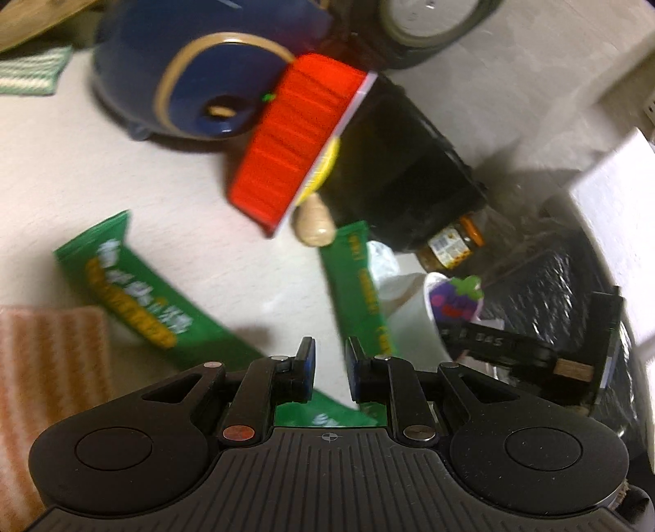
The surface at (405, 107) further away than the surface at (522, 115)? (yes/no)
No.
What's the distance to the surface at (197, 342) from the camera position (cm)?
About 16.3 centimeters.
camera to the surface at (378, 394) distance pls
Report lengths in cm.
About 9.8 centimeters.
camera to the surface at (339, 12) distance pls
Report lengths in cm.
About 32.4 centimeters.
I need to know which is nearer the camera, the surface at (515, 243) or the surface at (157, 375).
The surface at (157, 375).
